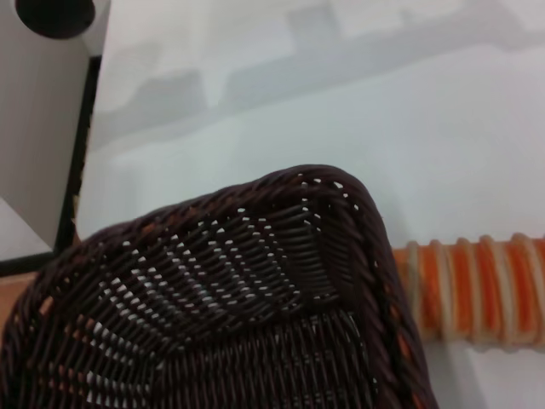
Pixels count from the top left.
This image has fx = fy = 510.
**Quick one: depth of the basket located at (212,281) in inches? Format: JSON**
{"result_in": 11.8}

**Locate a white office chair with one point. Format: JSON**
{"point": null}

